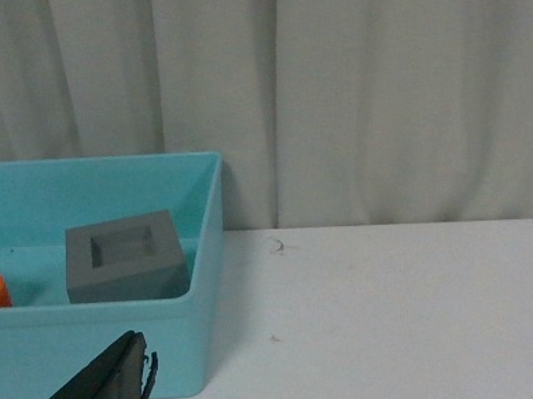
(1) Relative to my fingertips, how far to the side is the square-recess cube seen at (129, 258)?
A) 150 millimeters to the left
B) 150 millimeters to the right
Solution: A
(2) Where's the blue box seen at (7, 357) relative to you, gripper frame, all three ways?
A) 211 millimeters to the right, 204 millimeters down, 198 millimeters forward
B) 211 millimeters to the left, 204 millimeters up, 198 millimeters forward
C) 211 millimeters to the right, 204 millimeters up, 198 millimeters forward
D) 211 millimeters to the left, 204 millimeters down, 198 millimeters forward
Solution: D
(3) distance from camera to the square-recess cube seen at (129, 258)?
A) 449 millimeters
B) 867 millimeters
C) 1672 millimeters
D) 233 millimeters
Solution: A
